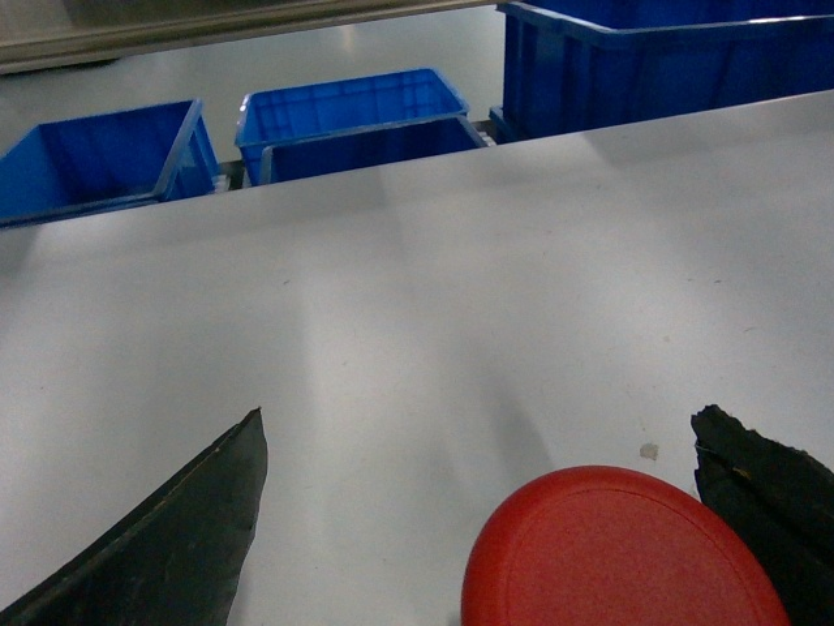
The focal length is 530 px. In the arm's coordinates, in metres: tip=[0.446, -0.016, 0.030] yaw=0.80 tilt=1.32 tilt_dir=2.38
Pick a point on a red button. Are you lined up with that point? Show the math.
Red button: at (624, 554)
Going straight down, the gripper lands at: (475, 559)
Gap right in the picture ≈ 0.017 m
Gap up in the picture ≈ -0.029 m
Picture right, in the arm's axes = (cos(yaw), sin(yaw)) = (cos(0.80), sin(0.80)) = (0.697, 0.717)
Picture up, in the arm's axes = (-sin(yaw), cos(yaw)) = (-0.717, 0.697)
Move = gap right · picture right + gap up · picture up = 0.017 · (0.697, 0.717) + (-0.029) · (-0.717, 0.697) = (0.033, -0.008) m
Target = tip + move = (0.446, -0.016) + (0.033, -0.008) = (0.479, -0.024) m
Length of the move = √(0.033² + (-0.008)²) = 0.034 m
Lined up (within 0.02 m)? 0.034 ≥ 0.02, so no
